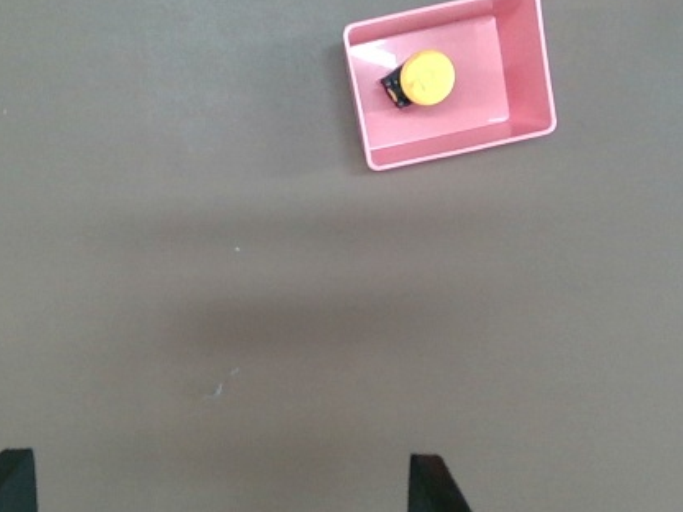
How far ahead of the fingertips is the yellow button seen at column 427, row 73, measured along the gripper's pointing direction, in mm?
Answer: ~307 millimetres
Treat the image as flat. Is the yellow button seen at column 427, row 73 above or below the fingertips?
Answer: above
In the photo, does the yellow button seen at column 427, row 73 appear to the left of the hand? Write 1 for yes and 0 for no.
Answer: 0
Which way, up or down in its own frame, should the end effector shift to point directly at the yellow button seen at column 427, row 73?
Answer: up
